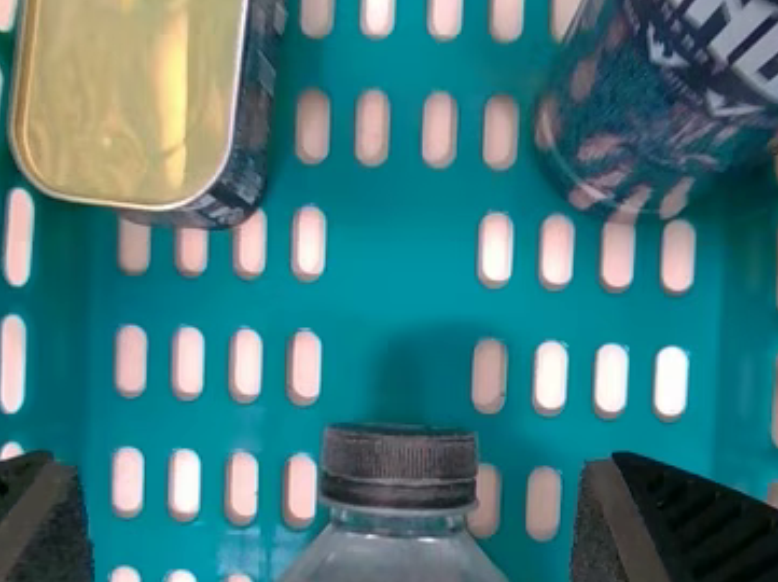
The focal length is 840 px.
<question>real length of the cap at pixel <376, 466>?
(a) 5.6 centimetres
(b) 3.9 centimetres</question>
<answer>(b) 3.9 centimetres</answer>
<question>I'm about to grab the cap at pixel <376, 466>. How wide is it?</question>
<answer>1.9 centimetres</answer>
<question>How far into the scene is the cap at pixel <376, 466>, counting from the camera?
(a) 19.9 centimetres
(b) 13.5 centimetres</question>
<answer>(a) 19.9 centimetres</answer>
